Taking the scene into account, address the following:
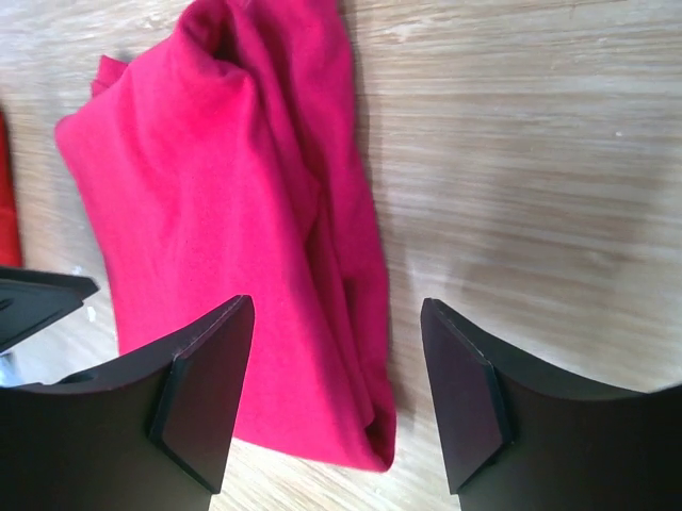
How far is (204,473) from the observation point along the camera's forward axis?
0.098 metres

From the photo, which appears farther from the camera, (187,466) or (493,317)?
(493,317)

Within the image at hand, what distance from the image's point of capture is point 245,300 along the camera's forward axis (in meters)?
0.137

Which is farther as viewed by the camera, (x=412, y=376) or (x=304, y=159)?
(x=412, y=376)

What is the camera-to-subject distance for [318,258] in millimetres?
168

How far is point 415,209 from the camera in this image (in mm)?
160

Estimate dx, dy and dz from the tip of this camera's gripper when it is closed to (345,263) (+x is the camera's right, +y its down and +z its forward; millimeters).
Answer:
(4, -14, 22)

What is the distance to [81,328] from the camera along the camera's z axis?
1.399 ft

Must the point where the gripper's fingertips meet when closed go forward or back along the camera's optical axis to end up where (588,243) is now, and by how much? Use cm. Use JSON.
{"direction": "back", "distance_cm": 2.2}

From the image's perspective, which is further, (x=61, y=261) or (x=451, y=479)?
(x=61, y=261)

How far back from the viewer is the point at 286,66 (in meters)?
0.153

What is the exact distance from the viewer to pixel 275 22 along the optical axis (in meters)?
0.149

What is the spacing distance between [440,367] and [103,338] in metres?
0.377

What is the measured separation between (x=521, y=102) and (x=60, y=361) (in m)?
0.578

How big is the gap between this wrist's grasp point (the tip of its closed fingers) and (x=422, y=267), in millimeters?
40

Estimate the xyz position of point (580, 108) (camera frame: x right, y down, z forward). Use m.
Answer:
(0.069, -0.042, 0.119)

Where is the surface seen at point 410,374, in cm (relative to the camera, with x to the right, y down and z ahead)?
(3.0, 5.2, 18.3)

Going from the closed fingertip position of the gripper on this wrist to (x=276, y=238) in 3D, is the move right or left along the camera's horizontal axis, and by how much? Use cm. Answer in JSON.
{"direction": "left", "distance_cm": 2.2}

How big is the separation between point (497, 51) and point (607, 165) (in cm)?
4.8

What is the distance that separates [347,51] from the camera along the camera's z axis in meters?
0.152

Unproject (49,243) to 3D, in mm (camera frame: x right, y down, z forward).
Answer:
(-295, -12, 416)

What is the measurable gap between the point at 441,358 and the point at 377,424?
75 mm

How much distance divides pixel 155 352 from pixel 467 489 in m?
0.077

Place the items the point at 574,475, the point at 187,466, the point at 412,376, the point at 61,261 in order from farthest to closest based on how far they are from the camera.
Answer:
the point at 61,261, the point at 412,376, the point at 187,466, the point at 574,475

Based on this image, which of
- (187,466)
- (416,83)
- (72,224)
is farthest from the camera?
(72,224)

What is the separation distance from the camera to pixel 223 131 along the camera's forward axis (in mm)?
166

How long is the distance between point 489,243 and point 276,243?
0.253 feet
